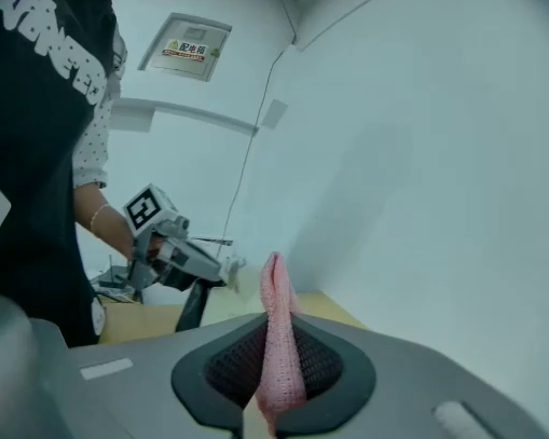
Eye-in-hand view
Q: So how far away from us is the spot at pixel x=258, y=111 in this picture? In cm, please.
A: 101.6 cm.
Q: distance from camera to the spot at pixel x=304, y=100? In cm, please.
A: 79.2 cm.
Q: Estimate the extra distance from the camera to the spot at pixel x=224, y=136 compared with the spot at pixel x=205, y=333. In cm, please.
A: 94.7 cm.
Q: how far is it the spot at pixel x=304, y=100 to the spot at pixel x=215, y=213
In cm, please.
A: 88.8 cm.
